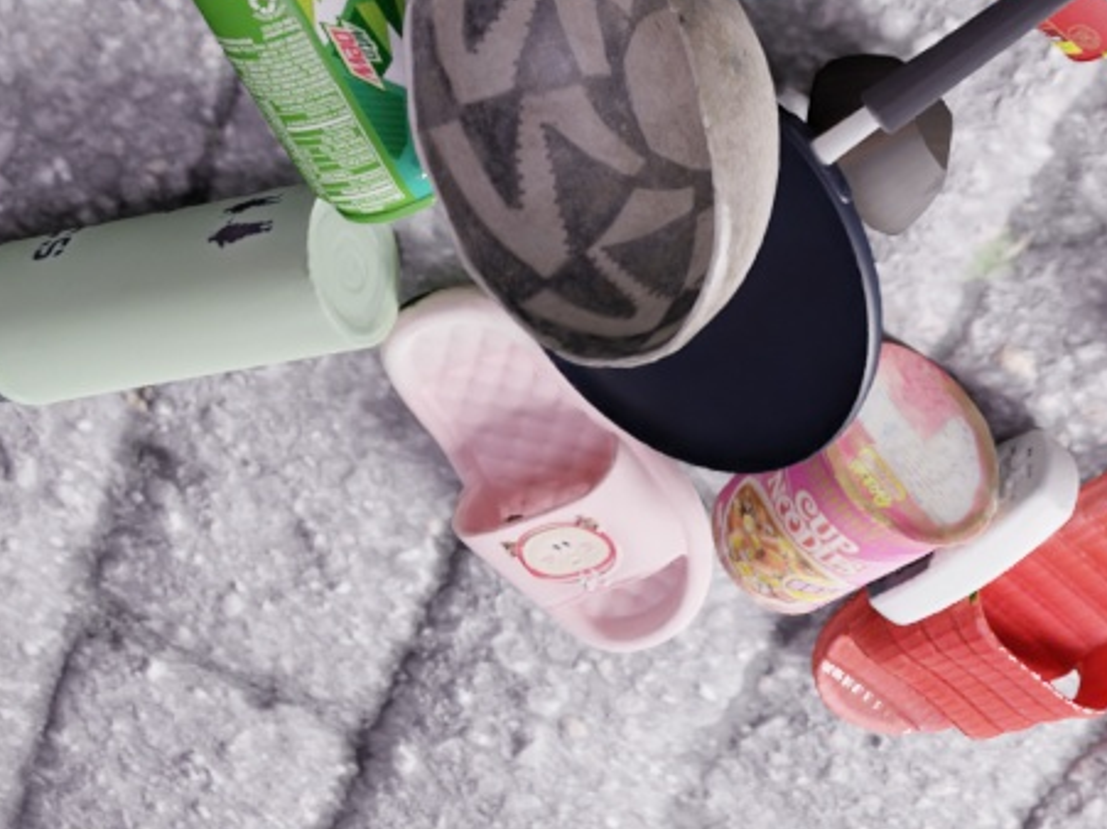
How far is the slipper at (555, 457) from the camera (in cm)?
104.1
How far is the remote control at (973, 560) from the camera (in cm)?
101.3
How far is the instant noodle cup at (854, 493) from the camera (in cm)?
99.9
